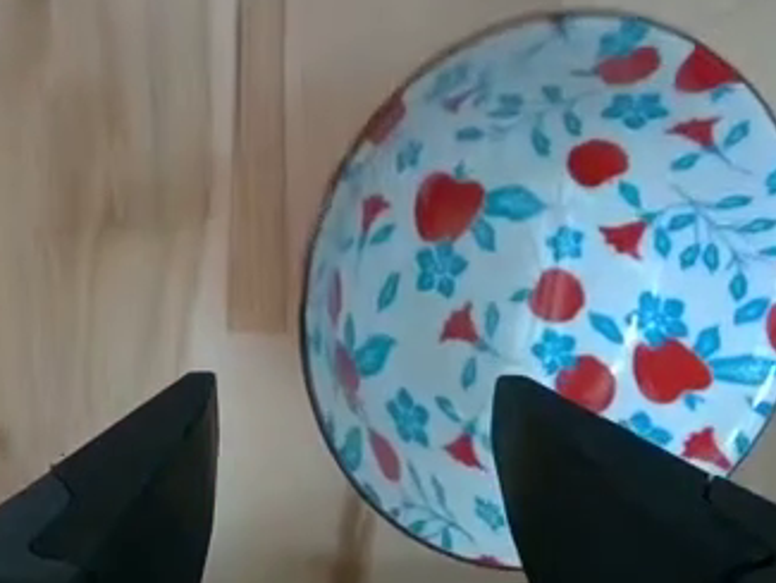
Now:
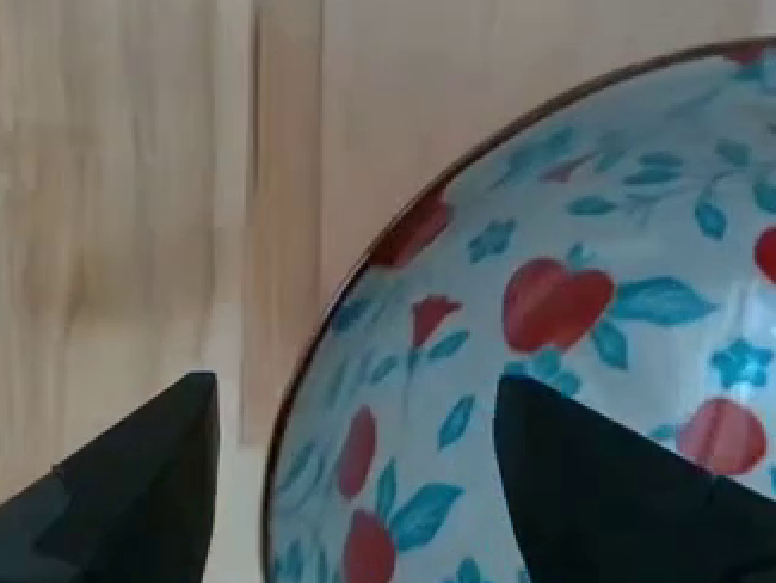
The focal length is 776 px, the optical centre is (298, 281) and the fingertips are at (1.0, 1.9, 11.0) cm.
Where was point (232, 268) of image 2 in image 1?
[222, 192]
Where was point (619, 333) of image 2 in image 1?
[489, 226]
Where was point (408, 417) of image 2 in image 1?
[359, 283]
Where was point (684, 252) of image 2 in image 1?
[526, 166]
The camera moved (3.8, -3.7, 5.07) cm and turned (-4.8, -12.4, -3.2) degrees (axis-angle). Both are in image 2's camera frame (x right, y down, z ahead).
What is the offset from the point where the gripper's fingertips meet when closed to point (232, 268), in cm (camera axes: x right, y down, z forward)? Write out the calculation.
Match in image 1: (222, 192)
Lens distortion: small
Corrected for the turn = (222, 192) rotated by (4.8, 12.4, 3.2) degrees = (398, 125)
Parallax in x = 398 − 232 = 166 px
Pixels from centre = 398 − 298 = 100 px
Depth = (focal length × move right − pixels from centre × move ahead) ÷ parallax = (776 × 3.8 − 100 × 5.07) ÷ 166 = (2948.8 − 507) ÷ 166 = 2441.8 ÷ 166 = 14.7 cm
Right of the camera = (x − centre x) × depth ÷ focal length = (232 − 298) × 14.7 ÷ 776 = -1.3 cm
Down from the camera = (y − centre y) × depth ÷ focal length = (268 − 281) × 14.7 ÷ 776 = -0.2 cm
Offset = (right, down, depth) − fingertips = (-1.3, -0.2, 14.7) − (1.0, 1.9, 11.0) = (-2.3, -2.1, 3.7) cm
Is that point where the fingertips would close? no
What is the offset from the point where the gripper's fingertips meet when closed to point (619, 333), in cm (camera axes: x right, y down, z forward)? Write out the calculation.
Match in image 1: (489, 226)
Lens distortion: small
Corrected for the turn = (489, 226) rotated by (4.8, 12.4, 3.2) degrees = (688, 169)
Parallax in y = 169 − 333 = -164 px
Pixels from centre = 169 − 281 = -112 px
Depth = (focal length × move down − pixels from centre × move ahead) ÷ parallax = (776 × (-3.7) − (-112) × 5.07) ÷ (-164) = (-2871.2 − (-567.84)) ÷ (-164) = -2303.36 ÷ (-164) = 14.0 cm
Right of the camera = (x − centre x) × depth ÷ focal length = (619 − 298) × 14.0 ÷ 776 = 5.8 cm
Down from the camera = (y − centre y) × depth ÷ focal length = (333 − 281) × 14.0 ÷ 776 = 0.9 cm
Offset = (right, down, depth) − fingertips = (5.8, 0.9, 14.0) − (1.0, 1.9, 11.0) = (4.8, -1.0, 3.0) cm
Is that point where the fingertips would close? no
